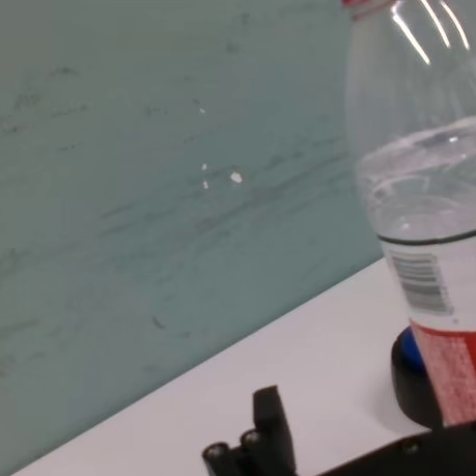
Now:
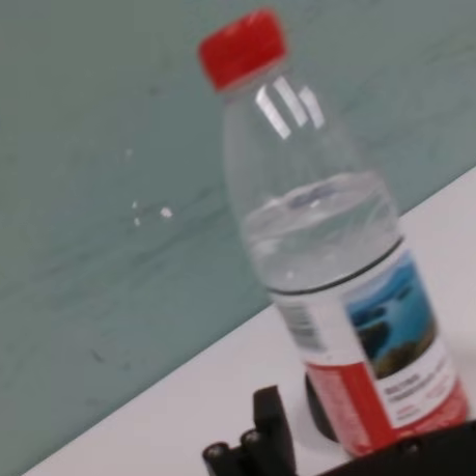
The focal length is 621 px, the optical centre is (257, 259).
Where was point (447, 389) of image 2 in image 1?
out of view
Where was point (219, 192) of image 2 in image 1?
[292, 159]
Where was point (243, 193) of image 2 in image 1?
[366, 127]
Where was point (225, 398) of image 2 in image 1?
[295, 375]
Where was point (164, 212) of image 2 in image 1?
[234, 177]
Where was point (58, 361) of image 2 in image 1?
[120, 326]
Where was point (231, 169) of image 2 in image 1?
[353, 100]
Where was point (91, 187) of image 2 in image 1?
[162, 145]
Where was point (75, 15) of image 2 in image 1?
out of view
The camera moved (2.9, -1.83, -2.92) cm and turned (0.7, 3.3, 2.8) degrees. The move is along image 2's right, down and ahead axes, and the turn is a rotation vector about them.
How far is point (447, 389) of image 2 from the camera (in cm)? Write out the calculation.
Same point in image 1: out of view, so can't triangulate
Depth ≈ 26.5 cm
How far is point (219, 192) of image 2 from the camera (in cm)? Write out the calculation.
Same point in image 1: (292, 159)
Lens distortion: small
Corrected for the turn = (292, 159) rotated by (-0.7, -3.3, -2.8) degrees = (251, 166)
Disparity in x = 251 − 219 = 32 px
Pixels from centre = 251 − 257 = -6 px
Depth = (focal length × move right − pixels from centre × move ahead) / disparity = (621 × 2.9 − (-6) × (-2.92)) / 32 = (1800.9 − 17.52) / 32 = 1783.38 / 32 = 55.7 cm
